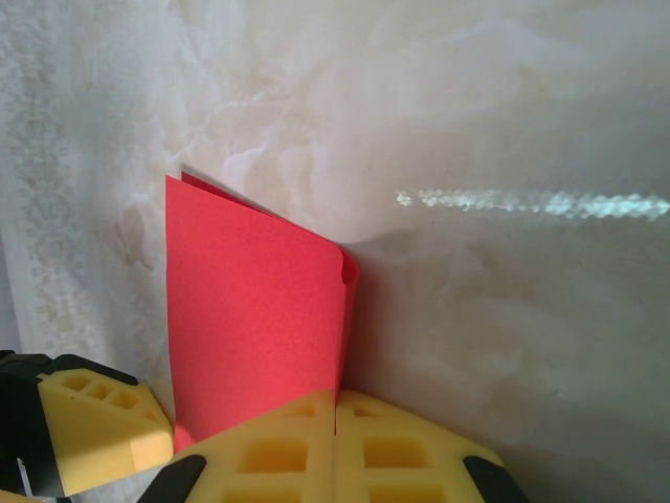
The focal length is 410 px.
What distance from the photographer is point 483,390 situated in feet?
0.231

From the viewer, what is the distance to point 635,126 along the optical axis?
50 mm

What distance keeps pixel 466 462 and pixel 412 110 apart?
0.058 m

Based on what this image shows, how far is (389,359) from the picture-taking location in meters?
0.084

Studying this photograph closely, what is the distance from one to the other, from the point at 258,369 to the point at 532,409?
76 millimetres

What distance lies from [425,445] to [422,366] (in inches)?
0.60

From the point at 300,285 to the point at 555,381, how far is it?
2.25 inches

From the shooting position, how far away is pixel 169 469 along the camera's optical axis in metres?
0.060

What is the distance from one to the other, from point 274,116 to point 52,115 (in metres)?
0.224

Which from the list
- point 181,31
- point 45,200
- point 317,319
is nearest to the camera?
point 317,319

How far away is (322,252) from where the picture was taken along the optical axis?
9.2cm

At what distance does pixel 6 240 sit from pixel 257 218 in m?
0.555

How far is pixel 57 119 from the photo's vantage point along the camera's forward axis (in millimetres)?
245

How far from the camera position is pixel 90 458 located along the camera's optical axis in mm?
167

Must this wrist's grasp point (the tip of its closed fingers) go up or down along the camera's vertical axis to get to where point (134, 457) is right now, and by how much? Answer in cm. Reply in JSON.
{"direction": "down", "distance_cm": 4.8}

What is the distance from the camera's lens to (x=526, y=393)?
65 mm

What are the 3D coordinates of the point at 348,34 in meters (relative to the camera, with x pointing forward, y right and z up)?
(0.080, 0.002, 0.043)

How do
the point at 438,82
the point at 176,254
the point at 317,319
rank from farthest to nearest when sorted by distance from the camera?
the point at 176,254 → the point at 317,319 → the point at 438,82

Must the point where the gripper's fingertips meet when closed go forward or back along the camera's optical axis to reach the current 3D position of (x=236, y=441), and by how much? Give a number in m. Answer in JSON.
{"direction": "back", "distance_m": 0.025}

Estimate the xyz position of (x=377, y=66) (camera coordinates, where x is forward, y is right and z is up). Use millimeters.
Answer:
(76, 8, 35)

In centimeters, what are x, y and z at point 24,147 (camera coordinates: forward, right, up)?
(33.1, -25.3, 8.8)

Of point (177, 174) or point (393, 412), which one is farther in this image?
point (177, 174)

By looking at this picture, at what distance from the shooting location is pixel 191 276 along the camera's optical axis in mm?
140

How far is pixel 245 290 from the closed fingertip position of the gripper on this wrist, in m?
0.043

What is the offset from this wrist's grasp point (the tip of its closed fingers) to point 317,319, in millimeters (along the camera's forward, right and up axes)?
(3, -5, 21)

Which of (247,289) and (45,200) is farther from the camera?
(45,200)

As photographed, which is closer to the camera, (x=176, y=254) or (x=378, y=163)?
(x=378, y=163)
